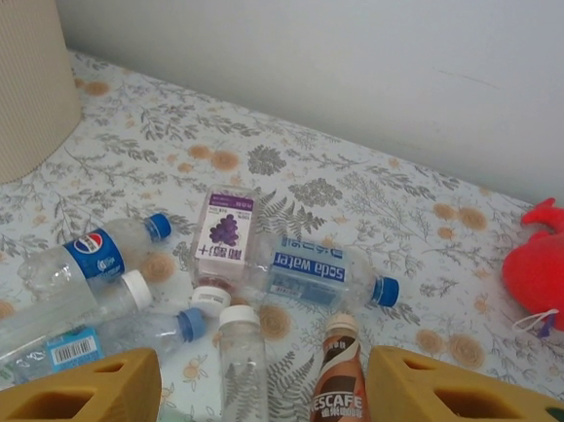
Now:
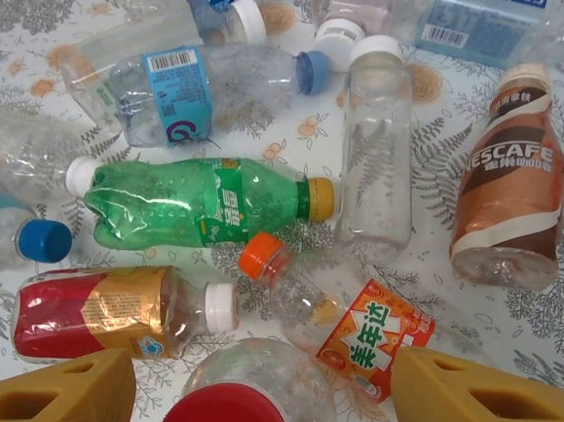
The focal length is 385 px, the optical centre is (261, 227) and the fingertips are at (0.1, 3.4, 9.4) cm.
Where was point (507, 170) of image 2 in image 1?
[335, 419]
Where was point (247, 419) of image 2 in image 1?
out of view
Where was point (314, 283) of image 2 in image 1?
out of view
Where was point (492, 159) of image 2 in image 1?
[325, 407]
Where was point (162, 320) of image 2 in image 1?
out of view
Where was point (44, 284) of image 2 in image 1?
out of view
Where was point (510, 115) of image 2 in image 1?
[334, 362]
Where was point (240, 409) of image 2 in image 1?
out of view
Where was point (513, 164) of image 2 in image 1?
[338, 414]
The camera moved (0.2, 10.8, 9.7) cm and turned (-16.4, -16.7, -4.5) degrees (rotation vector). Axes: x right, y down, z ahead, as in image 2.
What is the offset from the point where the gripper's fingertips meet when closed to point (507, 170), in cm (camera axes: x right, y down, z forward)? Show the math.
Same point in image 1: (335, 419)
Lens distortion: small
Corrected for the turn = (335, 419) rotated by (16.4, 16.7, 4.5) degrees = (436, 316)
Shift in y = 316 - 170 = 146 px
Pixels from centre = 316 - 227 = 89 px
Depth = (focal length * move down - pixels from centre * move ahead) / shift = (385 * 10.8 - 89 * 9.7) / 146 = (4158 - 863.3) / 146 = 3294.7 / 146 = 22.6 cm
Right of the camera: about 14.6 cm
Down from the camera: about -3.4 cm
Offset = (right, down, depth) - fingertips = (14.6, -3.4, 22.6) - (0.1, 3.4, 9.4) = (14.5, -6.8, 13.2) cm
Between the fingers? no
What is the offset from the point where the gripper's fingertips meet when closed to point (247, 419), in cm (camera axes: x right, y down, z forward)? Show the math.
Same point in image 1: out of view, so can't triangulate
Depth by eye: about 8.2 cm
Right of the camera = (x - centre x) * depth / focal length = (247 - 261) * 8.2 / 385 = -0.3 cm
Down from the camera = (y - centre y) * depth / focal length = (419 - 227) * 8.2 / 385 = 4.1 cm
Offset = (right, down, depth) - fingertips = (-0.3, 4.1, 8.2) - (0.1, 3.4, 9.4) = (-0.4, 0.7, -1.2) cm
Between the fingers? yes
